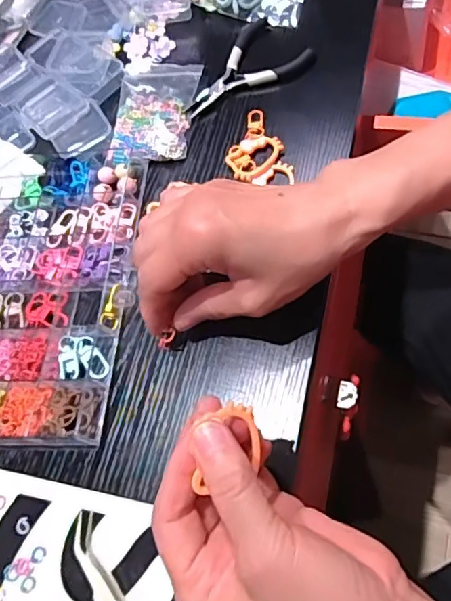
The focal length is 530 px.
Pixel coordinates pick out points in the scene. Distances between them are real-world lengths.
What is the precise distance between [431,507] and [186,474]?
0.843 m

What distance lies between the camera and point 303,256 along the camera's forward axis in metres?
0.282

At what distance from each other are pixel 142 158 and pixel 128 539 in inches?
10.17

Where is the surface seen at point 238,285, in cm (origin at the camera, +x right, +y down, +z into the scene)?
(0.9, -1.1, 29.8)

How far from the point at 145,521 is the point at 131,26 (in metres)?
0.403

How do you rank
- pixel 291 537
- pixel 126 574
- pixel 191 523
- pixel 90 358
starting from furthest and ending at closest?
pixel 90 358
pixel 126 574
pixel 191 523
pixel 291 537

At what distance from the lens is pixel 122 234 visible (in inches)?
15.41

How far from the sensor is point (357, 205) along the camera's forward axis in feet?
0.926

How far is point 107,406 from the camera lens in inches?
13.91

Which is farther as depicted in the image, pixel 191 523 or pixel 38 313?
pixel 38 313

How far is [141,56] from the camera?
45.9cm

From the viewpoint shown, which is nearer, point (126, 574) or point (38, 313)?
point (126, 574)

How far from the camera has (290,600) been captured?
22.0cm

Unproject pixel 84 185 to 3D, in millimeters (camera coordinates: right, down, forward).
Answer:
(-102, -90, 409)

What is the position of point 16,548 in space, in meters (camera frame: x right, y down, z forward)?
(-0.113, 0.136, 0.335)

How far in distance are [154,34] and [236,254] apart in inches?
11.85

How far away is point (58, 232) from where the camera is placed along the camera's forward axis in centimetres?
40.8

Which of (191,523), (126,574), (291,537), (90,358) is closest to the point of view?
(291,537)

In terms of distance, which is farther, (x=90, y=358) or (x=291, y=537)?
(x=90, y=358)

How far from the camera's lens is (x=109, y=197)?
404mm

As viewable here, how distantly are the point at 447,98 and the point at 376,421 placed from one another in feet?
2.143

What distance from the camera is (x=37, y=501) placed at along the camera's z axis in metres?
0.342

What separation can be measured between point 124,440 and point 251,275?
135 mm
